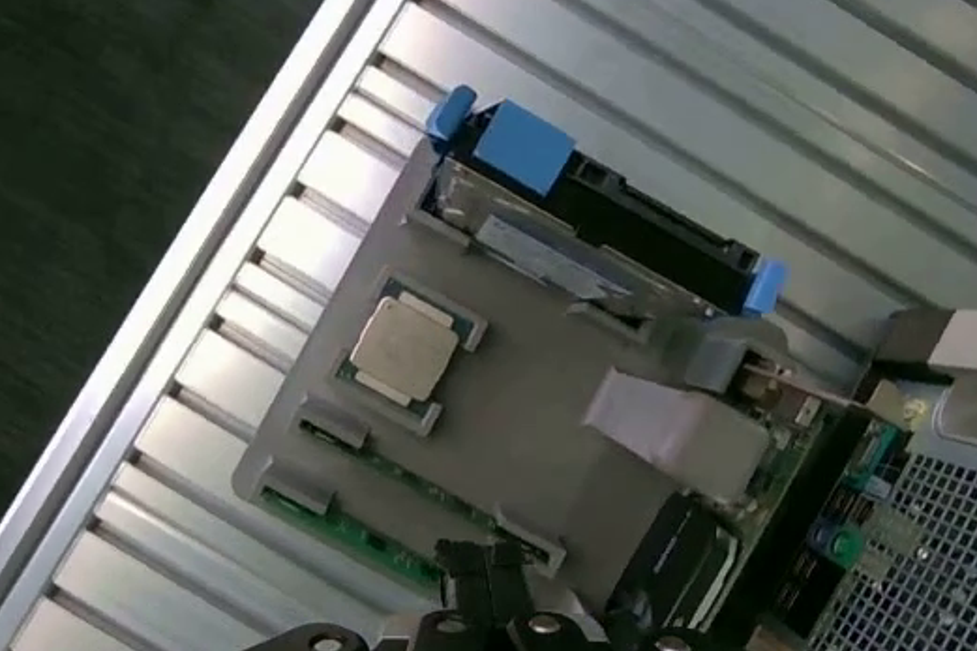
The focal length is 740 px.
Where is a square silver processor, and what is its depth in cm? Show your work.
Position in the image: (405, 344)
Endpoints: (381, 392), (428, 304)
Apparent size = sqrt((428 - 381)^2 + (392 - 304)^2) = 100 px
Actual size: about 4.8 cm
Distance from the camera = focal length * actual size / apparent size = 740 * 4.8 / 100 = 35.5 cm
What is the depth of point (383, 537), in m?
0.366
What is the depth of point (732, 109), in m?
0.389
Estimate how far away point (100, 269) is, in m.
1.199
